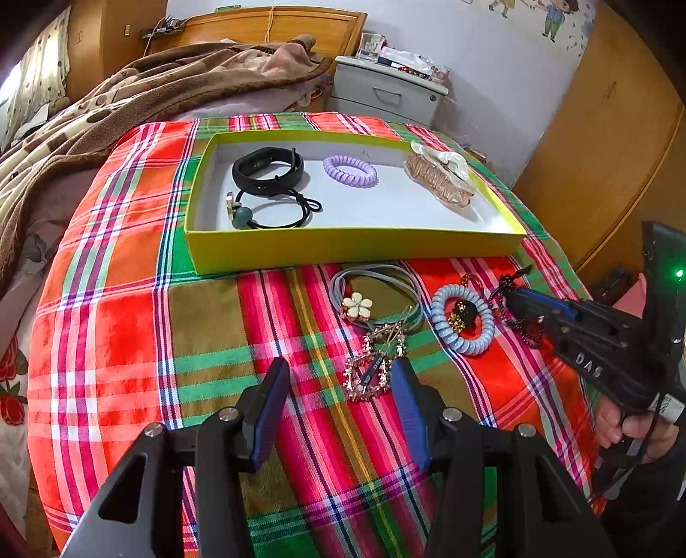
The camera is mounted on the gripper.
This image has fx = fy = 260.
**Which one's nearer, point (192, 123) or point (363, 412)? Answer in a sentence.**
That's point (363, 412).

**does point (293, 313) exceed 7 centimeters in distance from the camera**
yes

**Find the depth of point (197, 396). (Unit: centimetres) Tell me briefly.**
Around 10.6 centimeters.

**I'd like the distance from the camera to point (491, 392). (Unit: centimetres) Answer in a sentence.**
It's about 13.4 centimeters away.

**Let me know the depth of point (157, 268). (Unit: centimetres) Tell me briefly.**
Close to 13.6 centimeters.

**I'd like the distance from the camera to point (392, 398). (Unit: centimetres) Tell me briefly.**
Depth: 12.8 centimeters.

